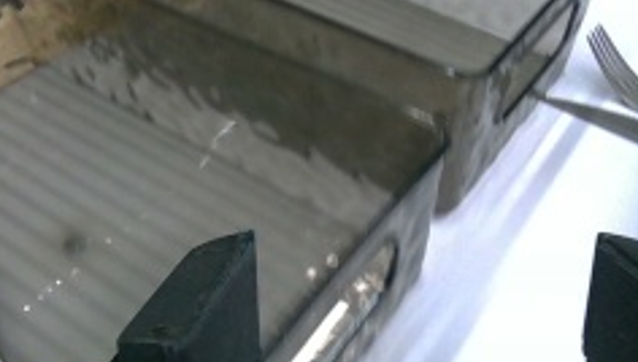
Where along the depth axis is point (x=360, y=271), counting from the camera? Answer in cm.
~17.1 cm
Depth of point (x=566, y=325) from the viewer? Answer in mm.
~224 mm
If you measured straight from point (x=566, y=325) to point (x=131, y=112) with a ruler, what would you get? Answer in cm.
~23.2 cm
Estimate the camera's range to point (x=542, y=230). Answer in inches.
~10.1 in
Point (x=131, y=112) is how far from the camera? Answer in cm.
~31.3 cm
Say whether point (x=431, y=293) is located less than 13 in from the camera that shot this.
Yep
